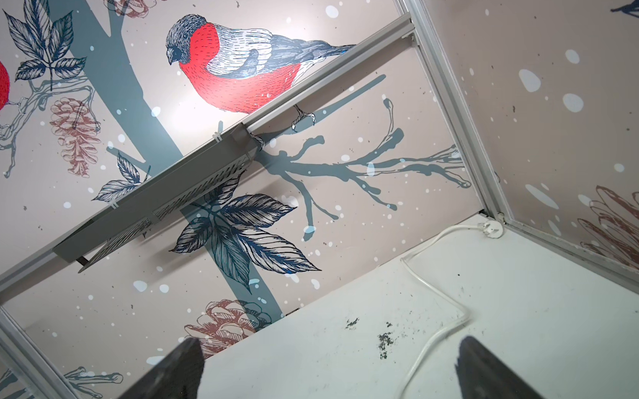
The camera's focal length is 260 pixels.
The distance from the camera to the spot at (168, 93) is 60.3 centimetres.
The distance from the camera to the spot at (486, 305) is 35.0 centimetres.
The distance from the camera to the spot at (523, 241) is 41.6 centimetres.
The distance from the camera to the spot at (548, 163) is 37.0 centimetres.
